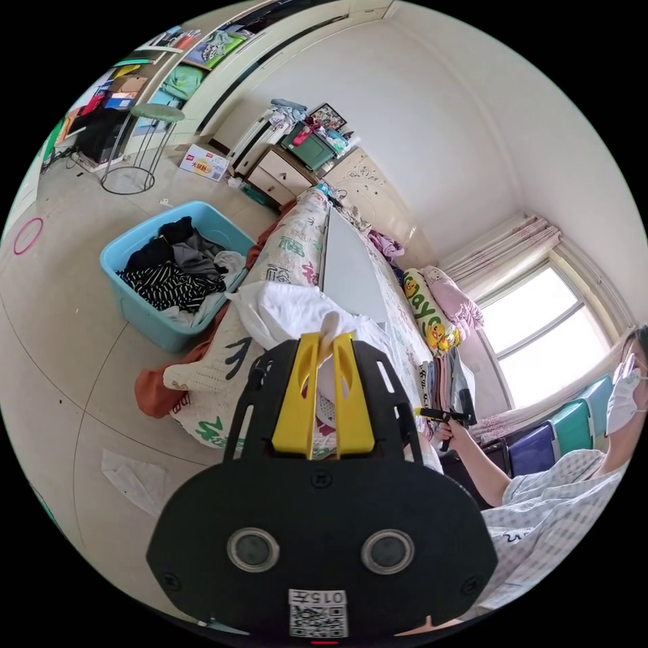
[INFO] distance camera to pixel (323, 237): 834 millimeters
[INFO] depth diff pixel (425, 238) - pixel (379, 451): 2188 millimeters
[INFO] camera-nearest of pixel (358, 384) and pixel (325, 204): pixel (358, 384)
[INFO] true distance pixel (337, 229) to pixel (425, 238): 1893 millimeters
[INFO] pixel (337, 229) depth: 1046 millimeters
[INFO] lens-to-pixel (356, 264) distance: 927 millimeters
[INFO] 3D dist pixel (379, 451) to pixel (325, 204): 1590 millimeters
